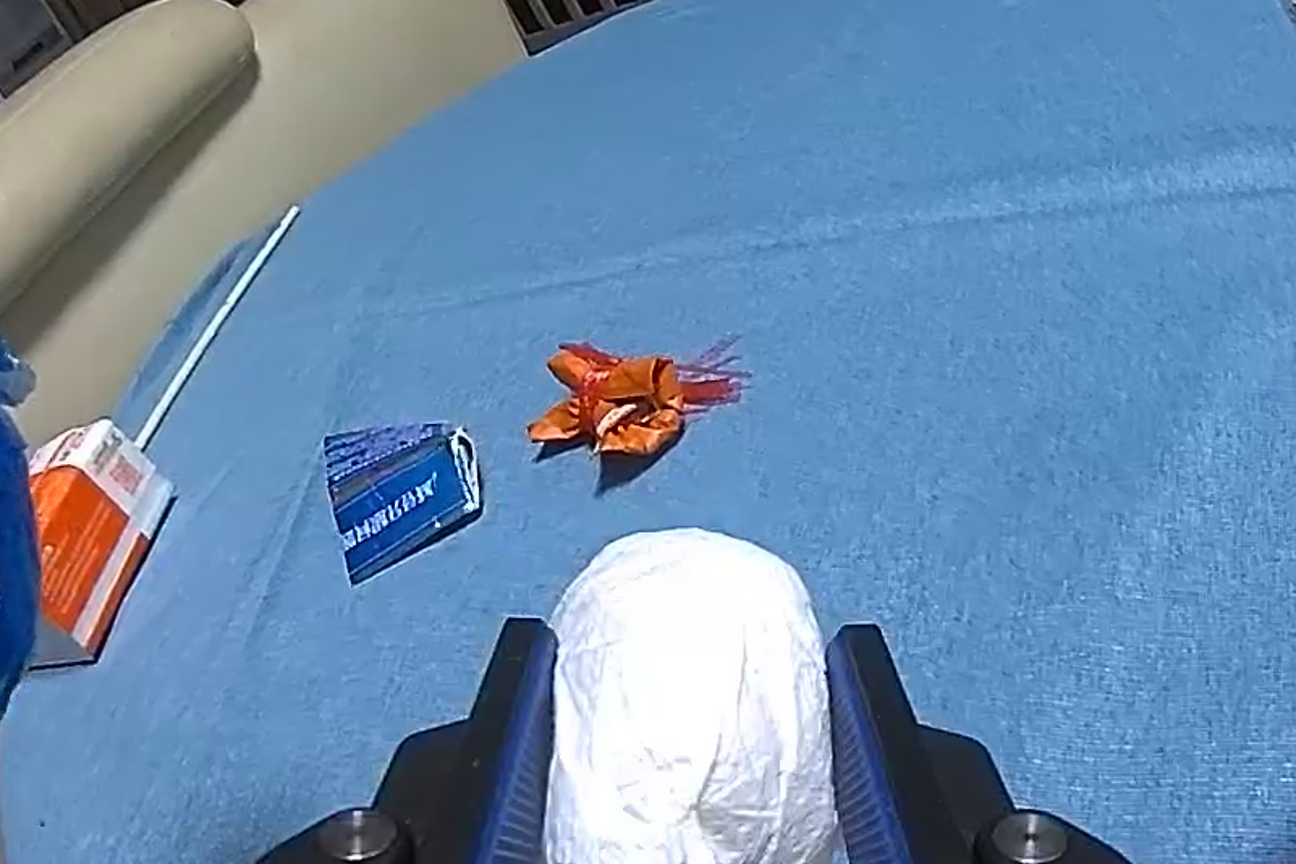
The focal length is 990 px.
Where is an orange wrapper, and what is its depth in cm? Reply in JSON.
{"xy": [615, 398], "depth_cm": 40.4}
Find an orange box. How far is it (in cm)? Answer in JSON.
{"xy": [97, 525], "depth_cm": 49.8}
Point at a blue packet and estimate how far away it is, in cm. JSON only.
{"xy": [400, 500], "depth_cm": 42.6}
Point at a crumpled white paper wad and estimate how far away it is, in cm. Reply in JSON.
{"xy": [688, 735], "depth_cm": 9.9}
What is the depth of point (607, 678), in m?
0.106
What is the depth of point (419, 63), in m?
1.034
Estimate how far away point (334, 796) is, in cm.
33.4
